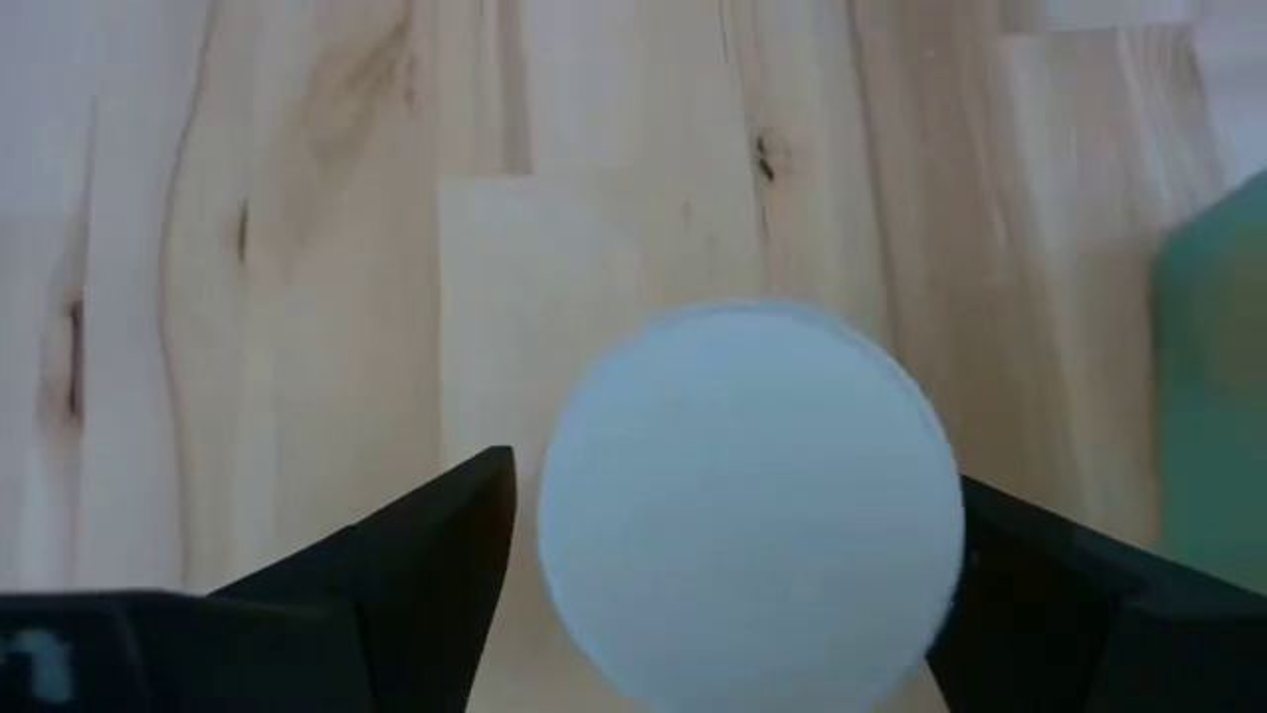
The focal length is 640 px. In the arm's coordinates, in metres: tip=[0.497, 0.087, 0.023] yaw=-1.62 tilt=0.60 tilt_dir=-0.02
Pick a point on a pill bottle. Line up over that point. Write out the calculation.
Pill bottle: at (749, 504)
Spot straight below the gripper: (697, 475)
Gap right in the image ≈ 0.002 m
Gap up in the image ≈ -0.006 m
Image right, in the arm's axes = (cos(yaw), sin(yaw)) = (cos(-1.62), sin(-1.62)) = (-0.049, -0.999)
Image up, in the arm's axes = (-sin(yaw), cos(yaw)) = (0.999, -0.049)
Move = gap right × image right + gap up × image up = 0.002 × (-0.049, -0.999) + (-0.006) × (0.999, -0.049) = (-0.006, -0.002) m
Goal = tip + move = (0.497, 0.087) + (-0.006, -0.002) = (0.491, 0.085) m
Length of the move = √((-0.006)² + (-0.002)²) = 0.006 m
Already lined up (within 0.02 m)? 0.006 < 0.02, so yes
